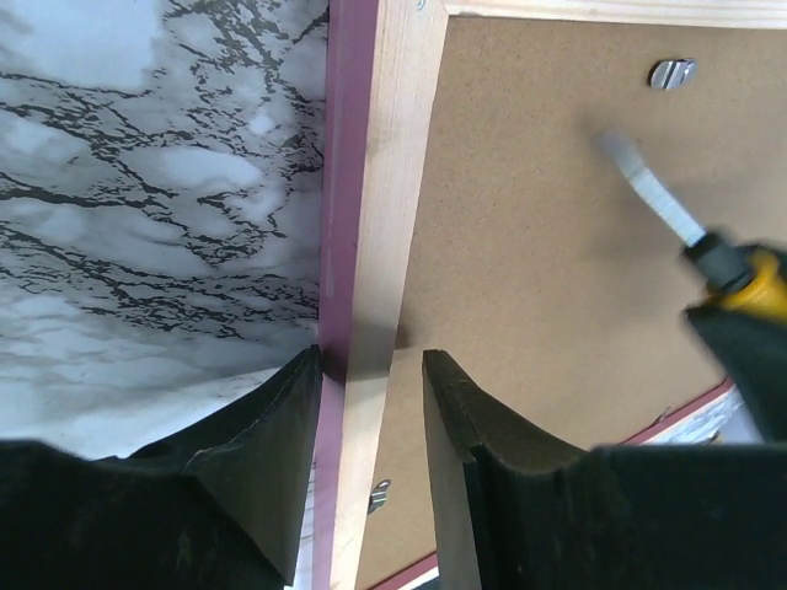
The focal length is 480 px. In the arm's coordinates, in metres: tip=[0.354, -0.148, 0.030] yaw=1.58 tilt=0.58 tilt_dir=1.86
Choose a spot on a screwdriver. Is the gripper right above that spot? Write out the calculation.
Screwdriver: at (744, 282)
Going straight down, the gripper lands at: (376, 361)
Error right in the picture: about 0.087 m
Error up in the picture: about 0.029 m
Picture right, in the arm's axes = (cos(yaw), sin(yaw)) = (cos(1.58), sin(1.58)) = (-0.009, 1.000)
Picture up, in the arm's axes = (-sin(yaw), cos(yaw)) = (-1.000, -0.009)
Move = error right * picture right + error up * picture up = 0.087 * (-0.009, 1.000) + 0.029 * (-1.000, -0.009) = (-0.030, 0.087) m
New position = tip + move = (0.354, -0.148) + (-0.030, 0.087) = (0.324, -0.061) m
Distance to move = sqrt((-0.030)^2 + 0.087^2) = 0.092 m
Lined up (within 0.02 m)? 0.092 >= 0.02, so no
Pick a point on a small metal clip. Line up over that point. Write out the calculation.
Small metal clip: at (670, 74)
Going straight down, the gripper lands at: (376, 361)
Error right in the picture: about 0.102 m
Error up in the picture: about 0.069 m
Picture right, in the arm's axes = (cos(yaw), sin(yaw)) = (cos(1.58), sin(1.58)) = (-0.009, 1.000)
Picture up, in the arm's axes = (-sin(yaw), cos(yaw)) = (-1.000, -0.009)
Move = error right * picture right + error up * picture up = 0.102 * (-0.009, 1.000) + 0.069 * (-1.000, -0.009) = (-0.070, 0.101) m
New position = tip + move = (0.354, -0.148) + (-0.070, 0.101) = (0.284, -0.047) m
Distance to move = sqrt((-0.070)^2 + 0.101^2) = 0.123 m
Lined up already (within 0.02 m)? 0.123 >= 0.02, so no
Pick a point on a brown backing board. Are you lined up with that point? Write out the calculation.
Brown backing board: at (545, 277)
Going straight down, the gripper lands at: (376, 361)
Error right in the picture: about 0.075 m
Error up in the picture: about -0.001 m
Picture right, in the arm's axes = (cos(yaw), sin(yaw)) = (cos(1.58), sin(1.58)) = (-0.009, 1.000)
Picture up, in the arm's axes = (-sin(yaw), cos(yaw)) = (-1.000, -0.009)
Move = error right * picture right + error up * picture up = 0.075 * (-0.009, 1.000) + (-0.001) * (-1.000, -0.009) = (0.000, 0.075) m
New position = tip + move = (0.354, -0.148) + (0.000, 0.075) = (0.354, -0.073) m
Distance to move = sqrt(0.000^2 + 0.075^2) = 0.075 m
Lined up (within 0.02 m)? 0.075 >= 0.02, so no
